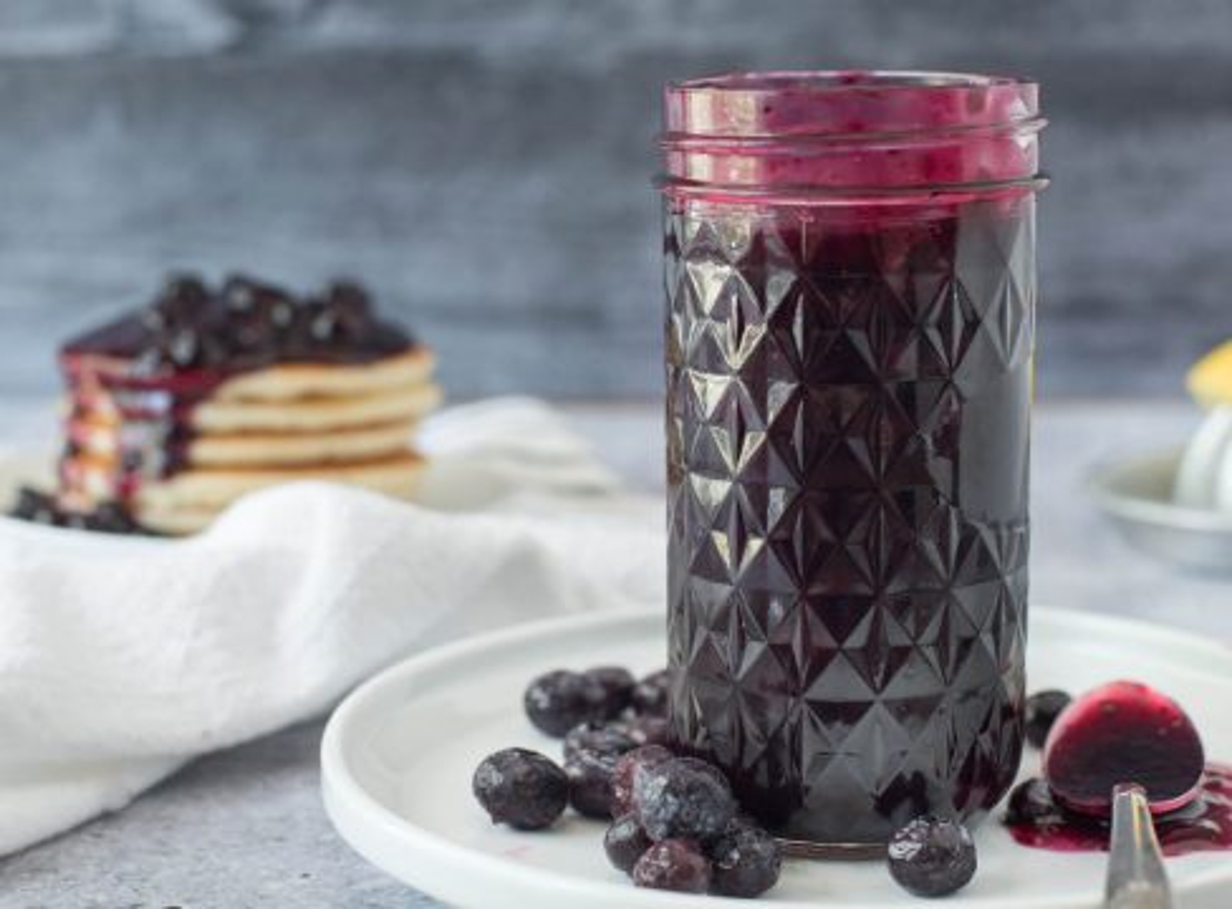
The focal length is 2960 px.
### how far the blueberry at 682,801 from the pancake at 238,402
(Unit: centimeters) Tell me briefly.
approx 35.6 cm

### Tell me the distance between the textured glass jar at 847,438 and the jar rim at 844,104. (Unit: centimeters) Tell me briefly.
5.7 cm or so.

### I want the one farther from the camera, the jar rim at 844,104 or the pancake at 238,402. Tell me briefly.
It would be the pancake.

